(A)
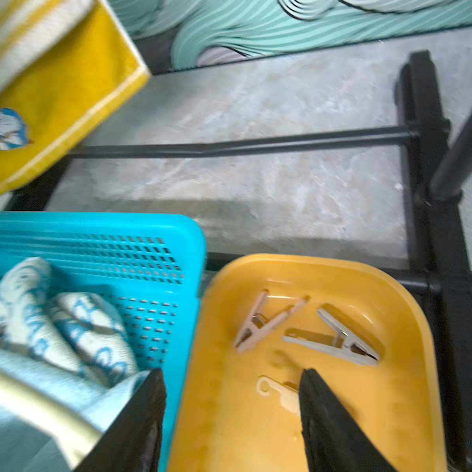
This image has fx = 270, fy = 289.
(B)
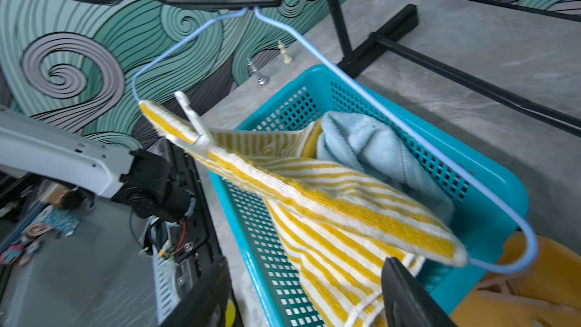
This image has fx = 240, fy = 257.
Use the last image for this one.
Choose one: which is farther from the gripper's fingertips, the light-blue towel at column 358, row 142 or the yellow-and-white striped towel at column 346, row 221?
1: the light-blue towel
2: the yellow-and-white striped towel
1
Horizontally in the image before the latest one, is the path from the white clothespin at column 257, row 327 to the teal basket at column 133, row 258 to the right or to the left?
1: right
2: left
2
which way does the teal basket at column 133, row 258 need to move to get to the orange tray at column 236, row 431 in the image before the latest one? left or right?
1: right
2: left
1
